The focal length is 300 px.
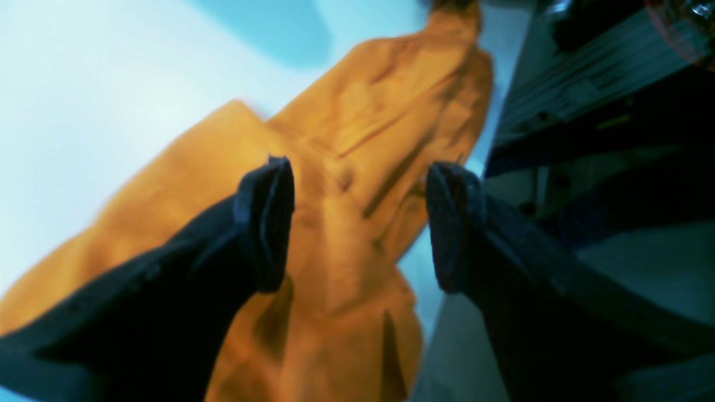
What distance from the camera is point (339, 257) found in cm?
19.5

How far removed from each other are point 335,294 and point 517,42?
1.358ft

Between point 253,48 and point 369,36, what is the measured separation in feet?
0.360

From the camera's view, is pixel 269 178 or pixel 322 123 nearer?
pixel 269 178

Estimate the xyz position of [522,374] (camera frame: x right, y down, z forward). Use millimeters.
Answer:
(36, 39, 68)

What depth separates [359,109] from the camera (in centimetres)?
23.4

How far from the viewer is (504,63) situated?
372mm

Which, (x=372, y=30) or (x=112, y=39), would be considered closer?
(x=112, y=39)

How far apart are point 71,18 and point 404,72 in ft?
0.730

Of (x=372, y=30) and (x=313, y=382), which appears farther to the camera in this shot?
(x=372, y=30)

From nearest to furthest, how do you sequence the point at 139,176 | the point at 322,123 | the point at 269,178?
the point at 269,178 → the point at 139,176 → the point at 322,123

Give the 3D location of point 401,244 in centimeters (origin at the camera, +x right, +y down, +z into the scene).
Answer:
(2.9, 3.0, 22.6)

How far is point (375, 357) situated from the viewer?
7.53 inches

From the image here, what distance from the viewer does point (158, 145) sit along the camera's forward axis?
0.554 feet

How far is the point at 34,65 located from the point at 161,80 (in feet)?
0.180

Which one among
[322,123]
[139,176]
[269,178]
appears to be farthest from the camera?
[322,123]

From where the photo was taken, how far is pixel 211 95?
0.191m

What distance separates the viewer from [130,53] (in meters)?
0.174

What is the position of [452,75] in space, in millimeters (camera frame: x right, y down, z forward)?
(83, -121, 285)

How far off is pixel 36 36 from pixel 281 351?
21.1cm

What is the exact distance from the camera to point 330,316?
18.4cm

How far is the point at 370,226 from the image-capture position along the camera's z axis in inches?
8.53

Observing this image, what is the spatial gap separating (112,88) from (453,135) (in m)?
0.251
